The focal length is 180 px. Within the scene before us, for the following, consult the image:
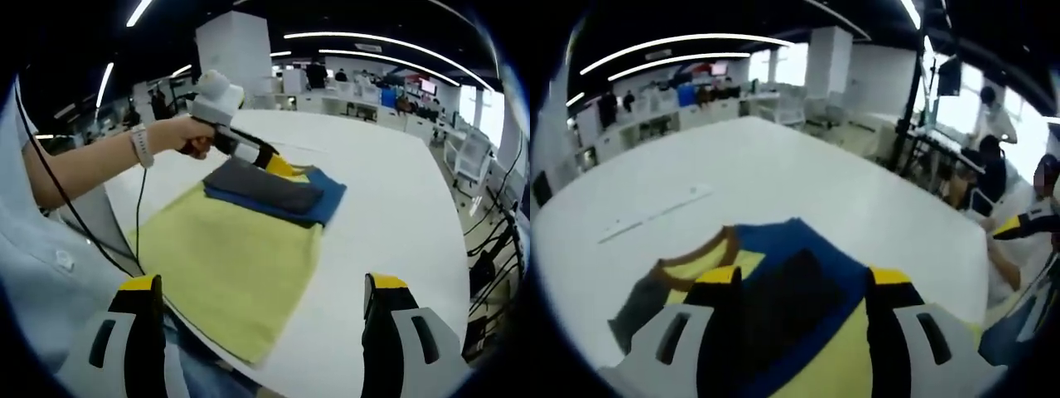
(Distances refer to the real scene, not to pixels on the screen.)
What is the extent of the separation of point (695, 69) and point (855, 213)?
5.795m

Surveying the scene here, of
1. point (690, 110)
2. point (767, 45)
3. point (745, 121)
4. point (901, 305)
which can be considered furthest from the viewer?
point (767, 45)

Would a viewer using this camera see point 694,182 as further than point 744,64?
No

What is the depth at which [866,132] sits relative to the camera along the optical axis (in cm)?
410.5

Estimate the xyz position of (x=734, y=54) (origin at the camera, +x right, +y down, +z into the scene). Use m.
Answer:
(-2.080, -4.341, 3.875)

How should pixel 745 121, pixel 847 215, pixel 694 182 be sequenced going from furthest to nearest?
pixel 745 121, pixel 694 182, pixel 847 215

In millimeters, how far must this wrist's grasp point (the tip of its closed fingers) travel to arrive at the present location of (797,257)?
108

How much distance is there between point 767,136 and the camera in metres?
0.637

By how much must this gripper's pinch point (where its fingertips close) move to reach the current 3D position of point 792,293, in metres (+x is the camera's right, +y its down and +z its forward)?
(-0.008, 0.065, 0.058)

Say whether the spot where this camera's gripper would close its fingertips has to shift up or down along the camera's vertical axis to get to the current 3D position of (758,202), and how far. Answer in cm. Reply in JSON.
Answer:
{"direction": "up", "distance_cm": 3.6}

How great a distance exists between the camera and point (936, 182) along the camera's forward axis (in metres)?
1.549

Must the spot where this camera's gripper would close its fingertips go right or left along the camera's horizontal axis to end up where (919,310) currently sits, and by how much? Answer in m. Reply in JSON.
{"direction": "right", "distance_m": 0.056}

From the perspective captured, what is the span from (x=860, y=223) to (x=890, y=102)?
170.76 inches

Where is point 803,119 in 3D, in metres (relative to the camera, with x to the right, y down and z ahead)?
(0.024, -1.023, 2.246)

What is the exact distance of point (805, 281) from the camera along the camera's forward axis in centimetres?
19.7

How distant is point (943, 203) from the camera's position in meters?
0.379

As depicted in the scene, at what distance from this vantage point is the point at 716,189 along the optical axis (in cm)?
33.2

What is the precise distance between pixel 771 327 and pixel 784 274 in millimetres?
70

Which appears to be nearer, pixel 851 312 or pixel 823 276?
pixel 851 312

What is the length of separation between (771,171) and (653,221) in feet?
0.949

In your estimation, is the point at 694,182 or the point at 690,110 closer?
the point at 694,182

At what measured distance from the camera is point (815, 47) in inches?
118.42

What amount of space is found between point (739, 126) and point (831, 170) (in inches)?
20.29

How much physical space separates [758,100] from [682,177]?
2.494m

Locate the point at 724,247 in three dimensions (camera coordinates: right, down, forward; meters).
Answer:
(-0.110, 0.075, 0.224)

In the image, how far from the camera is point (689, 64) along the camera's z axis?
323.7 centimetres

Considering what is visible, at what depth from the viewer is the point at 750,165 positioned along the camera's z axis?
434mm
